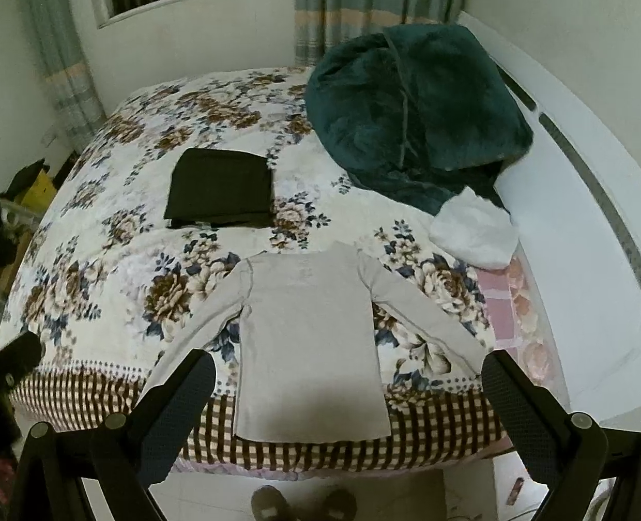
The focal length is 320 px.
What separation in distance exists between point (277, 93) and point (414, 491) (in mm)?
1524

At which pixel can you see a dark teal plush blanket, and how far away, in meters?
(418, 111), 0.817 meters

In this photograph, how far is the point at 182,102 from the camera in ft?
3.860

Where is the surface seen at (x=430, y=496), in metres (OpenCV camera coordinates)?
(0.337, 0.763, 0.778)

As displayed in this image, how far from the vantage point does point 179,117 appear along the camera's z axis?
1.101 metres

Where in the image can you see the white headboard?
(610,230)

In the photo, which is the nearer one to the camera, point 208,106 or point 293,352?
point 293,352

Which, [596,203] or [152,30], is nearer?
[596,203]

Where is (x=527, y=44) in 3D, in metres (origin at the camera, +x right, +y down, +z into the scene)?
(0.611, -0.662, 0.649)

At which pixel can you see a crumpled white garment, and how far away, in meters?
(475,230), 0.729 meters

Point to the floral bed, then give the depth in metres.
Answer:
[108, 240], 0.778 metres

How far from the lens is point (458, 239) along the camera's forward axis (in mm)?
725

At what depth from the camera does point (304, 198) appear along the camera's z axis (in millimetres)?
848

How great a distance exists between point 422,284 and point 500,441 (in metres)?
0.399

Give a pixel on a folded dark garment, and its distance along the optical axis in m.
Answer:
(220, 191), 0.782 m

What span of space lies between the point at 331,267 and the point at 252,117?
689 millimetres

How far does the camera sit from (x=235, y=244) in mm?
765

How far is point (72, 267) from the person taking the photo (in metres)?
0.728

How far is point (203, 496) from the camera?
31.06 inches

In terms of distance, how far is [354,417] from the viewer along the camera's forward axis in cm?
54.8

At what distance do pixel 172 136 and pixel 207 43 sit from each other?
2.681 ft

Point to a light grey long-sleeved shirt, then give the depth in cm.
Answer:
(307, 343), 62.8 cm

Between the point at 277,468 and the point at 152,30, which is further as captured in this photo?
the point at 152,30
